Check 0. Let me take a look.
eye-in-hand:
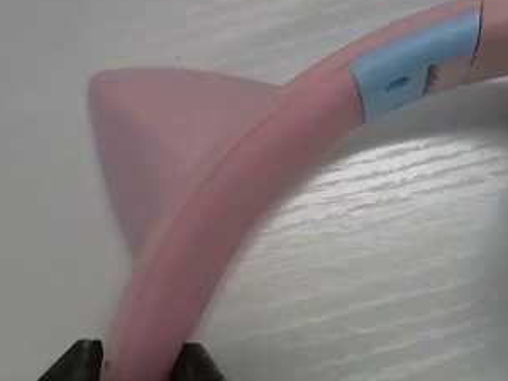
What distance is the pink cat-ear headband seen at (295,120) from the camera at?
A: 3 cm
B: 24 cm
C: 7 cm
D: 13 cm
D

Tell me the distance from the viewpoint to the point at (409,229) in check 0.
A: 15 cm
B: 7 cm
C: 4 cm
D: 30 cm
A

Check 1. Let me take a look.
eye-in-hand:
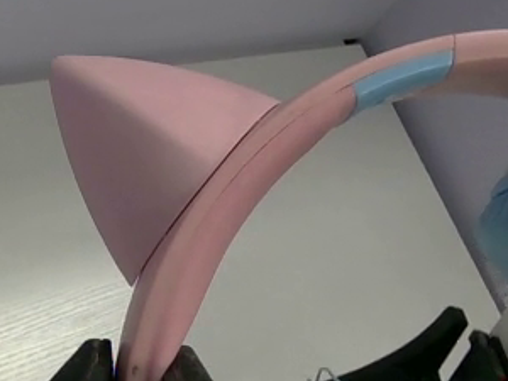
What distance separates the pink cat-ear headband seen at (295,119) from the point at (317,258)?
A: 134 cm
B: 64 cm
B

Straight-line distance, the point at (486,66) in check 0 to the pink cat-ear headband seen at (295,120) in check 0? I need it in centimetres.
4 cm.

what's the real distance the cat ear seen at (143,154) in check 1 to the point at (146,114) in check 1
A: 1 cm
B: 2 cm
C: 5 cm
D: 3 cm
A

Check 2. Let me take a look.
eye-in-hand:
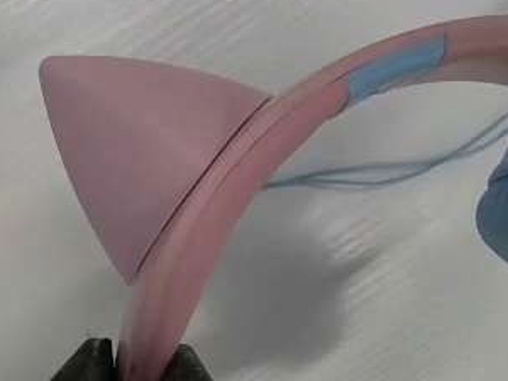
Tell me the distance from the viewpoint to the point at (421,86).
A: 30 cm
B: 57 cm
A

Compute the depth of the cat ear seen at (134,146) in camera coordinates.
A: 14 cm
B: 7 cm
A

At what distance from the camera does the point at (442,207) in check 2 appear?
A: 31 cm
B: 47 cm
A

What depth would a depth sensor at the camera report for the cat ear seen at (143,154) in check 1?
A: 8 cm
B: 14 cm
B

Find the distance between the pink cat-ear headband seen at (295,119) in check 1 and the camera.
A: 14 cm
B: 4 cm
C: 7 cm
A

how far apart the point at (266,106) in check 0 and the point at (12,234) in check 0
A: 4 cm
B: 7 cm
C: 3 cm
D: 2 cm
B

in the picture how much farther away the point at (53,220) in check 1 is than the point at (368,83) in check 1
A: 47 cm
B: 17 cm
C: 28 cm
A

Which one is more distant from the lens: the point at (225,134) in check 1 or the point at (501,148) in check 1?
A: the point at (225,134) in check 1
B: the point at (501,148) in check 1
B

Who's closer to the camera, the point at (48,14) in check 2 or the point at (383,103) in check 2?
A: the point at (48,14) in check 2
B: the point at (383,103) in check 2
A

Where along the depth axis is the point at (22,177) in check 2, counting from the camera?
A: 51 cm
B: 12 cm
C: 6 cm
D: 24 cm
D

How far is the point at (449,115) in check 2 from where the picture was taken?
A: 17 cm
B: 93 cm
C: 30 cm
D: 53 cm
C

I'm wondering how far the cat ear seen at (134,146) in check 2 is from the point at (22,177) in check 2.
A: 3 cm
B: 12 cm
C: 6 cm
B

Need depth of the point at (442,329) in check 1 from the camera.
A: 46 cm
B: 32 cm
A

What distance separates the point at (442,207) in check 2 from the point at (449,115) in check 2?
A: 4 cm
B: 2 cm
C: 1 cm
A

